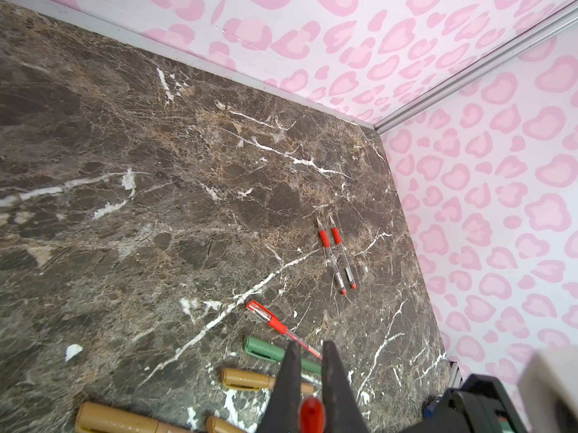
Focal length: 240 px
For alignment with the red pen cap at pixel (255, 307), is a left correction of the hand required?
yes
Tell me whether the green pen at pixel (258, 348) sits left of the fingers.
yes
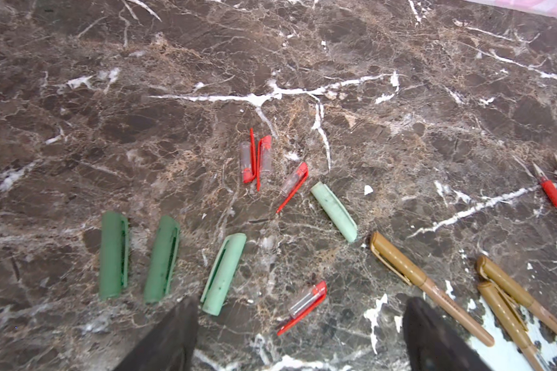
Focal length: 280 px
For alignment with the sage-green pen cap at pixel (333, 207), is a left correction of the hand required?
no
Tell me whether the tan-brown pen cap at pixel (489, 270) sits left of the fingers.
no
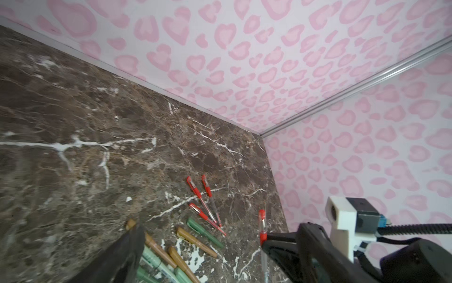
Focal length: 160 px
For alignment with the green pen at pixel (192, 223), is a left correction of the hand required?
yes
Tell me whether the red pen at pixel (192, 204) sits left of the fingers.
yes
